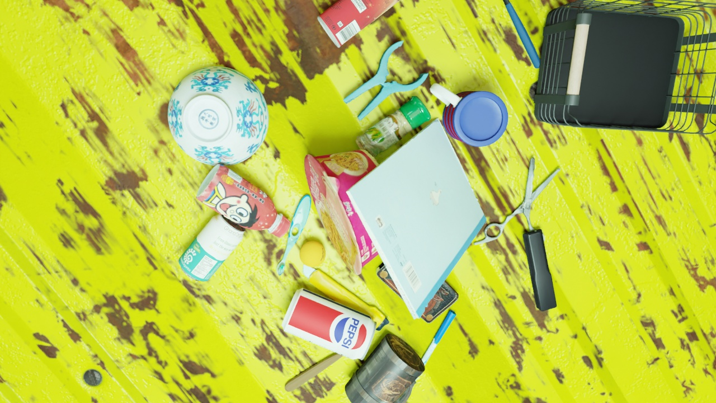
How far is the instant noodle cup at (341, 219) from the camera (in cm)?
71.1
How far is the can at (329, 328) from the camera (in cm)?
78.4
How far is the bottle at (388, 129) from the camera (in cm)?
74.5
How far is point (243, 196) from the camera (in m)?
0.718
